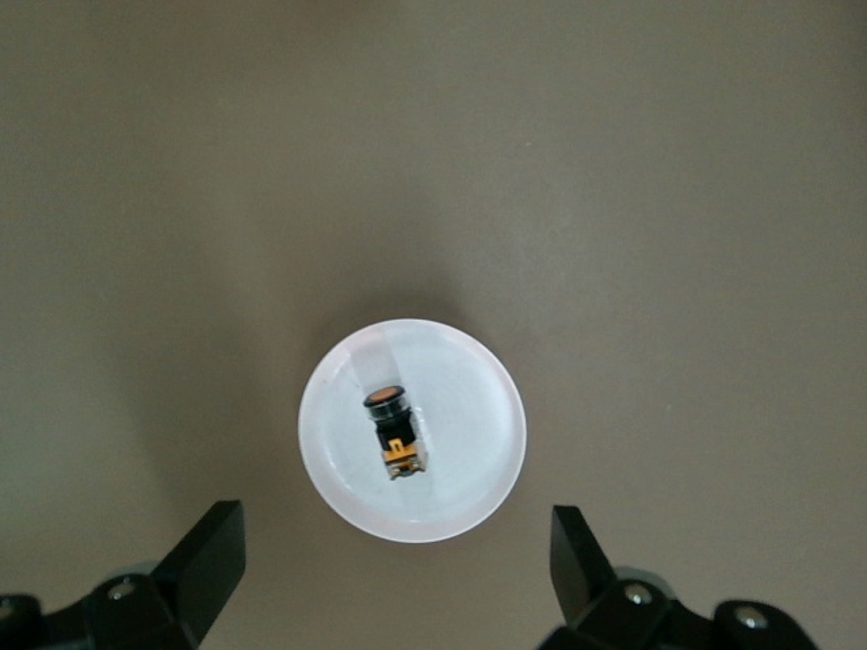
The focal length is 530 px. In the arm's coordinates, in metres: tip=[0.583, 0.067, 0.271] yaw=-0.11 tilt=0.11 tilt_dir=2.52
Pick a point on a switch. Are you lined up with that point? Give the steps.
Switch: pixel (390, 432)
Going straight down, the gripper lands at: (451, 378)
Offset right in the picture ≈ -0.046 m
Offset up in the picture ≈ -0.036 m
Picture right, in the arm's axes = (cos(yaw), sin(yaw)) = (cos(-0.11), sin(-0.11)) = (0.994, -0.110)
Picture up, in the arm's axes = (-sin(yaw), cos(yaw)) = (0.110, 0.994)
Move = offset right × picture right + offset up × picture up = -0.046 × (0.994, -0.110) + (-0.036) × (0.110, 0.994) = (-0.050, -0.031) m
Goal = tip + move = (0.583, 0.067) + (-0.050, -0.031) = (0.533, 0.036) m
Distance to move = √((-0.050)² + (-0.031)²) = 0.059 m
Lined up (within 0.02 m)? 0.059 ≥ 0.02, so no
